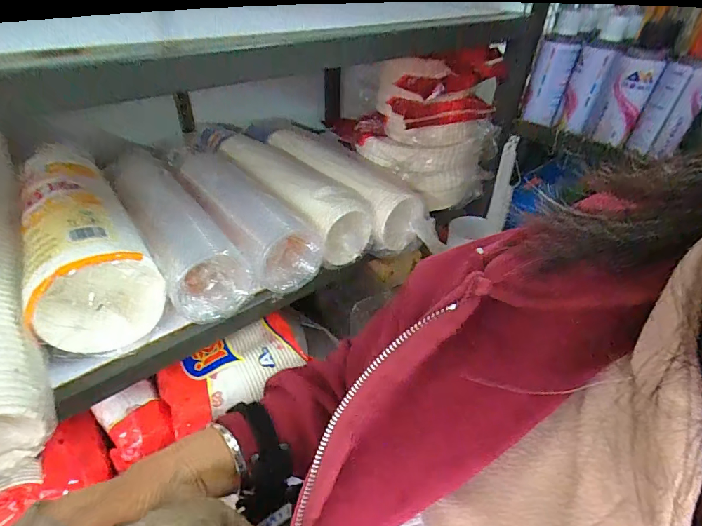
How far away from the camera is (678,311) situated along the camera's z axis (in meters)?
0.123

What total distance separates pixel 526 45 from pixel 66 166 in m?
0.720

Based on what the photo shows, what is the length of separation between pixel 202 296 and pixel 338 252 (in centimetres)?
18.7

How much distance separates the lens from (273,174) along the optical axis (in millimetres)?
626

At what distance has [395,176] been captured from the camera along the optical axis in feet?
2.092

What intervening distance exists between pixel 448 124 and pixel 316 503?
1.849 feet

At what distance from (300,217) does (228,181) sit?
0.181 m

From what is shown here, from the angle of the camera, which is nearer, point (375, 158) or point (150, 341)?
point (150, 341)

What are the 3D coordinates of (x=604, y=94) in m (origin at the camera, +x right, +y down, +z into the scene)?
(0.399, -0.266, 0.626)

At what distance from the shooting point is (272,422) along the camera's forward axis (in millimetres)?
371

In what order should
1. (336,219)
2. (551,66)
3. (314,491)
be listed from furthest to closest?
(551,66)
(336,219)
(314,491)

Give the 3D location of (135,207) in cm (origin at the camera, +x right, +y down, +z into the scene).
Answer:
(-30.8, -7.9, 56.7)

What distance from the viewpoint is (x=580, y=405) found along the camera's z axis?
0.514ft

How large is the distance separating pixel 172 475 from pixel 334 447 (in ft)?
0.492

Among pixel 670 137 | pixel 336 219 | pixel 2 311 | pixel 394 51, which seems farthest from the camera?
pixel 670 137

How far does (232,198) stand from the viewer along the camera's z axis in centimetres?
59.7

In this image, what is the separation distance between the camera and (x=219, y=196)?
24.28 inches

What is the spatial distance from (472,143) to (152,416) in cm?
61.1

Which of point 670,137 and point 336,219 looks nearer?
point 336,219

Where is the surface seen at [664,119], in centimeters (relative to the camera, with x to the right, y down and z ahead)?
(46.0, -21.1, 58.2)

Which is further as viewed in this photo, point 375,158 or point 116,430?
point 375,158

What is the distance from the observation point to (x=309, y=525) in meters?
0.230

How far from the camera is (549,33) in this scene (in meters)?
0.637
